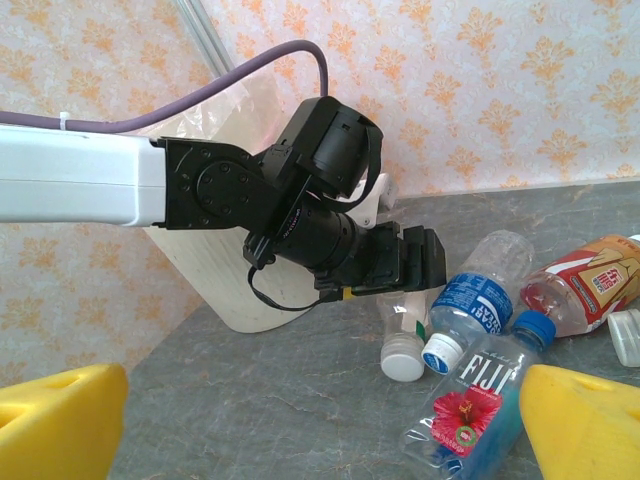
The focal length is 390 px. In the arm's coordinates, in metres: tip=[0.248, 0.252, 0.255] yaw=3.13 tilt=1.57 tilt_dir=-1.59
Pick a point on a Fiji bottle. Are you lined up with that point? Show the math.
Fiji bottle: at (469, 412)
Going straight down, the gripper lands: below the picture
Error right in the picture ≈ 0.024 m
Error up in the picture ≈ 0.118 m
Picture right, in the arm's axes = (cos(yaw), sin(yaw)) = (cos(3.13), sin(3.13)) = (-1.000, 0.012)
Picture up, in the arm's axes = (-sin(yaw), cos(yaw)) = (-0.012, -1.000)
Move = error right * picture right + error up * picture up = 0.024 * (-1.000, 0.012) + 0.118 * (-0.012, -1.000) = (-0.025, -0.118) m
Goal = tip + move = (0.248, 0.252) + (-0.025, -0.118) = (0.223, 0.134) m
Distance to move = sqrt((-0.025)^2 + (-0.118)^2) = 0.121 m
Lined up (within 0.02 m)? 0.121 >= 0.02, so no
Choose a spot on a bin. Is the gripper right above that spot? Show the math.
Bin: at (235, 285)
Going straight down, the gripper lands: below the picture
Error right in the picture ≈ -0.190 m
Error up in the picture ≈ 0.356 m
Picture right, in the arm's axes = (cos(yaw), sin(yaw)) = (cos(3.13), sin(3.13)) = (-1.000, 0.012)
Picture up, in the arm's axes = (-sin(yaw), cos(yaw)) = (-0.012, -1.000)
Move = error right * picture right + error up * picture up = -0.190 * (-1.000, 0.012) + 0.356 * (-0.012, -1.000) = (0.186, -0.358) m
Goal = tip + move = (0.248, 0.252) + (0.186, -0.358) = (0.434, -0.106) m
Distance to move = sqrt(0.186^2 + (-0.358)^2) = 0.403 m
Lined up (within 0.02 m)? 0.403 >= 0.02, so no
